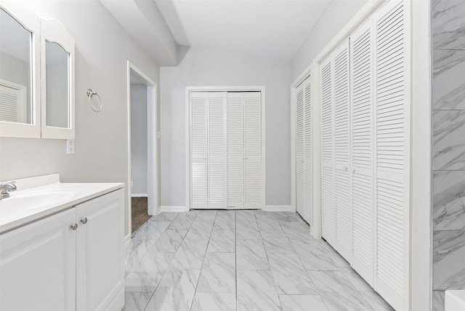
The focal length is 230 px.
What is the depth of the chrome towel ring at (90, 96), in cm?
210.0
